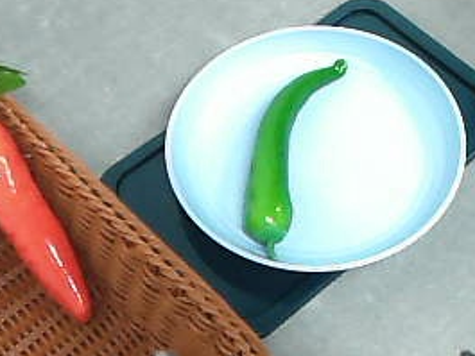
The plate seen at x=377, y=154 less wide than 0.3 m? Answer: yes
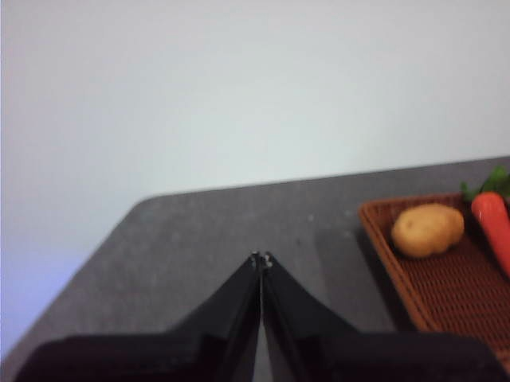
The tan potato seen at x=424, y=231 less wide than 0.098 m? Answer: yes
